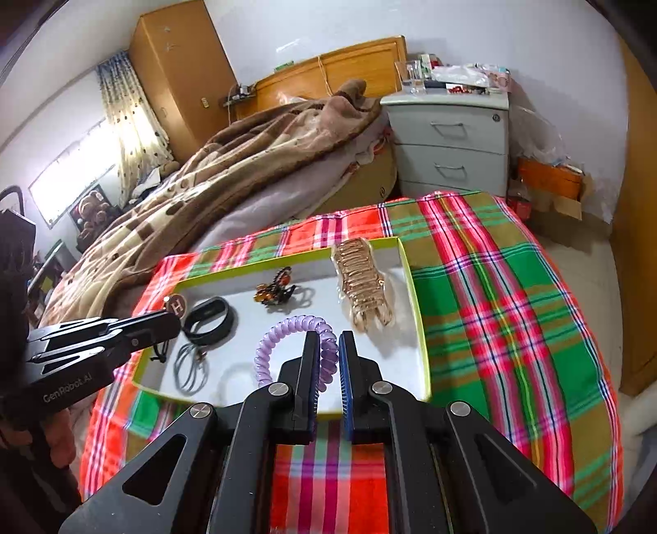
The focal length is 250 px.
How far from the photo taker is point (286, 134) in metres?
0.911

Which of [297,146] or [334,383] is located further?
[297,146]

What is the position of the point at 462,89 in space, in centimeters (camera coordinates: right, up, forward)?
(41.8, 57.3, 53.5)

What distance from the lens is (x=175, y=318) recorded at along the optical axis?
152 mm

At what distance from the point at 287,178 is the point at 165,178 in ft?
6.662

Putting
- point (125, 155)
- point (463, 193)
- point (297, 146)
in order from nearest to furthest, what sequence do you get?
point (463, 193), point (297, 146), point (125, 155)

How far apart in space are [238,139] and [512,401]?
1363mm

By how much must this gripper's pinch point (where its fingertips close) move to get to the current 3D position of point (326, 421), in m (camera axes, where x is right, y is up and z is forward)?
(-0.002, -0.068, 0.031)

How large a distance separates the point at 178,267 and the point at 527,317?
46.7 cm

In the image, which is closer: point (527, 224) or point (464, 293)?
point (464, 293)

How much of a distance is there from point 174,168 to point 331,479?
100.86 inches

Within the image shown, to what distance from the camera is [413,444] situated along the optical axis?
2.06 inches

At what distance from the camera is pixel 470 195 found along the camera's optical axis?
291 mm

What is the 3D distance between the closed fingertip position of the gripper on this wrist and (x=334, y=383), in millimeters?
66

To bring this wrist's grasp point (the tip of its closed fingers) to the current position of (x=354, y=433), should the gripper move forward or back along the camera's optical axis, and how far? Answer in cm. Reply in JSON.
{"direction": "back", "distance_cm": 6.4}

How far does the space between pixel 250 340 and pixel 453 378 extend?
181 mm

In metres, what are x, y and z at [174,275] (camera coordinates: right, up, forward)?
(-0.248, 0.002, 0.359)

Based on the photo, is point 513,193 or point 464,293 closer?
point 464,293

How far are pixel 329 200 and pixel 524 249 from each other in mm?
544

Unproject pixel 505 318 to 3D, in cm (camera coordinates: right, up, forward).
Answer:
(14.5, -3.4, 16.6)

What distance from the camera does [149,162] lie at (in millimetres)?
1853

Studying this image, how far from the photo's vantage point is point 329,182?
0.643 metres

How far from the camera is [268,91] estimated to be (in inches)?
53.32

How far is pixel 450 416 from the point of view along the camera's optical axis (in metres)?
0.063

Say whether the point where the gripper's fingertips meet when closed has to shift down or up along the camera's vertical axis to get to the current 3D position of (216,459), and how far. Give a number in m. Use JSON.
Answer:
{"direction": "down", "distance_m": 0.018}

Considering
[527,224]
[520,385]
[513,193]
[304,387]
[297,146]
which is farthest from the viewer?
[527,224]

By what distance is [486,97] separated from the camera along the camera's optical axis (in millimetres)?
474
